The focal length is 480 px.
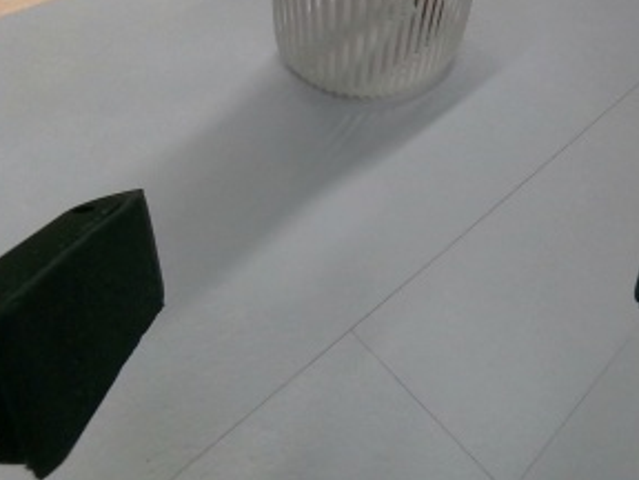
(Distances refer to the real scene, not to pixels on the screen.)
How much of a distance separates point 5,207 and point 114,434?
12.9 centimetres

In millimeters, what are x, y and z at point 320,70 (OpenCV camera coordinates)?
(1, -99, 283)

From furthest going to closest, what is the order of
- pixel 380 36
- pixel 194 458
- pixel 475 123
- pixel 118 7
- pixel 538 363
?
pixel 118 7, pixel 475 123, pixel 380 36, pixel 538 363, pixel 194 458

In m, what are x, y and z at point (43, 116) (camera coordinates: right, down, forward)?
(-0.151, -0.068, 0.282)

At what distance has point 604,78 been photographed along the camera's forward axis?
314 millimetres

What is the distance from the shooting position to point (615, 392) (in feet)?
0.67

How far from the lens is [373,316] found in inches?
8.72

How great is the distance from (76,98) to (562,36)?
1.065ft

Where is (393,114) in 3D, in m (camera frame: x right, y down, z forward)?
(0.045, -0.076, 0.290)

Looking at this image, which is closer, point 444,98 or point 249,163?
point 249,163

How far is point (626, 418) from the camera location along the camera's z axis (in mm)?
197

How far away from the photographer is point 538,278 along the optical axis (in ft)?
0.76

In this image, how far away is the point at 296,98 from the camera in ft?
0.97

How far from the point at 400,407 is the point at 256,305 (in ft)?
0.26

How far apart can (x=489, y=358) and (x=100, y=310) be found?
0.18m

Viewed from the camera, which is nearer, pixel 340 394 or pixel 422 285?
pixel 340 394

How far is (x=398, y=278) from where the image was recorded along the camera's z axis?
0.23 m

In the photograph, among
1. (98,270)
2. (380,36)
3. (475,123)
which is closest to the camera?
(98,270)

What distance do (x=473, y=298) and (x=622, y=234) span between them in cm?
9.9

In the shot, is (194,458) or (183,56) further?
(183,56)

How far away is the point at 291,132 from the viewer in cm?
28.1

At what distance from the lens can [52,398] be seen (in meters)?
0.07

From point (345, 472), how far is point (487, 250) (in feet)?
0.42
